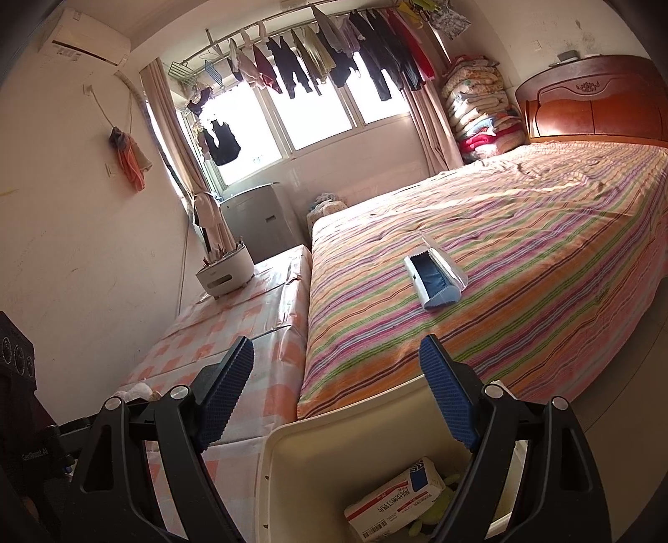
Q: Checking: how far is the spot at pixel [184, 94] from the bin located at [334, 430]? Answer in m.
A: Roughly 3.044 meters in a straight line.
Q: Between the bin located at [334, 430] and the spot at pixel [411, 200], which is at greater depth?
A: The spot at pixel [411, 200] is the more distant one.
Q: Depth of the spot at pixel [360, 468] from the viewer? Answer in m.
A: Somewhere near 0.228 meters.
